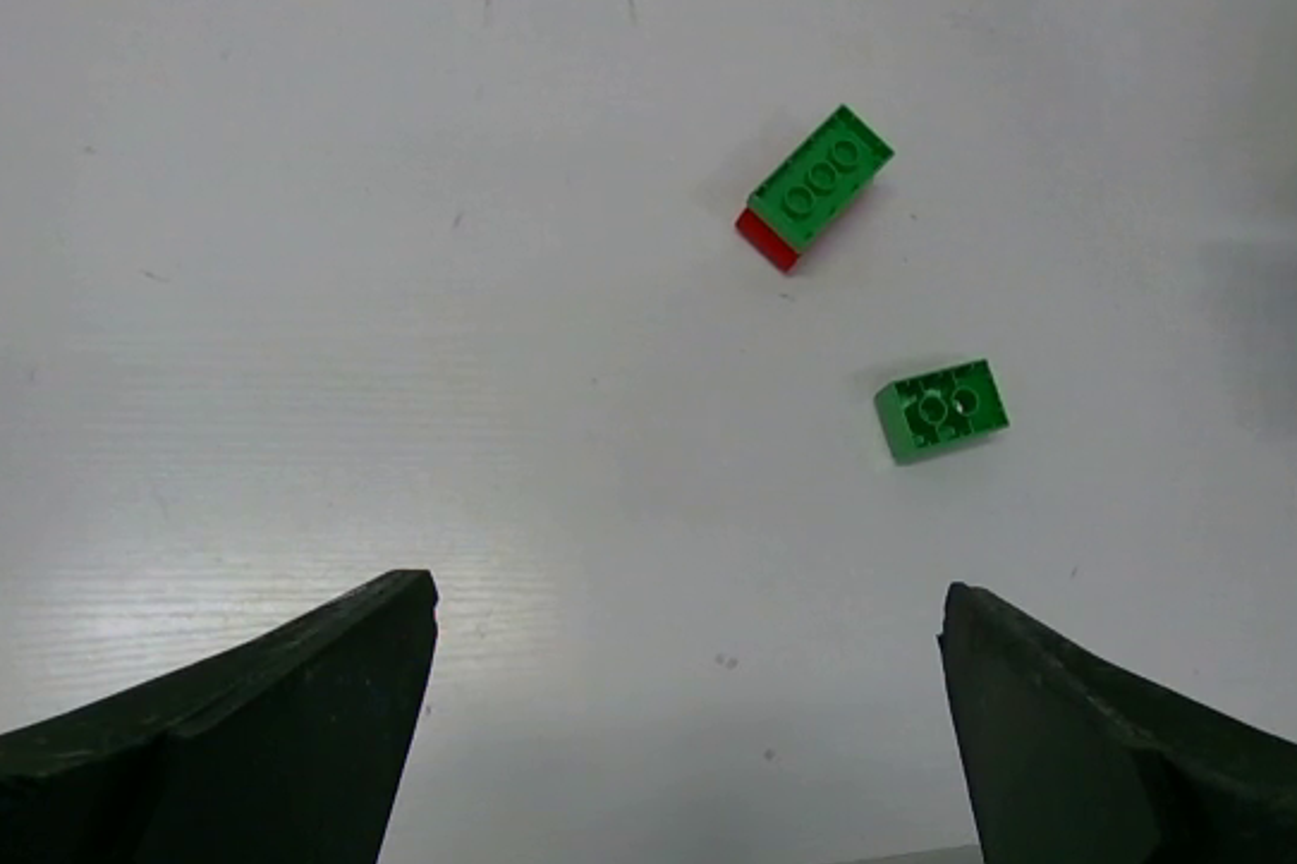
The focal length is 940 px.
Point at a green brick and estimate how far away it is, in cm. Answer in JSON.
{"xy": [833, 163], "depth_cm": 39.7}
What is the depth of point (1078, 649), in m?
0.112
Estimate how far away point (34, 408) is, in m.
0.336
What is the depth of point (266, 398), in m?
0.355
